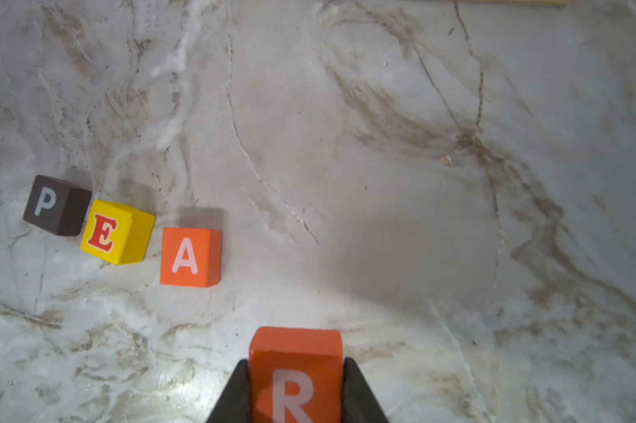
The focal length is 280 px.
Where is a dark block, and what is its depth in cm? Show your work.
Pixel: (57, 203)
Endpoints: (49, 231), (65, 181)
Size in the image = √((65 - 49)² + (231 - 181)²) = 52 px
Physical size ≈ 3.0 cm
Depth = focal length · physical size / size in the image = 280 · 3.0 / 52 = 16.2 cm
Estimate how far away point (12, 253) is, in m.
0.193
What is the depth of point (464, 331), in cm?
13.3
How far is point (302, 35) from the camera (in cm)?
16.2
